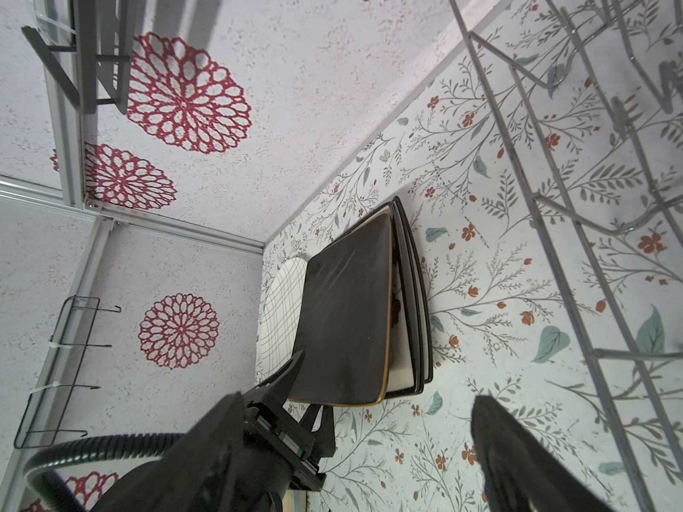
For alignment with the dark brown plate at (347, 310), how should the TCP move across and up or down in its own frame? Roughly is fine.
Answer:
left by 11 millimeters and down by 136 millimeters
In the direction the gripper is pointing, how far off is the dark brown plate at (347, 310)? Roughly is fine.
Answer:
224 millimeters
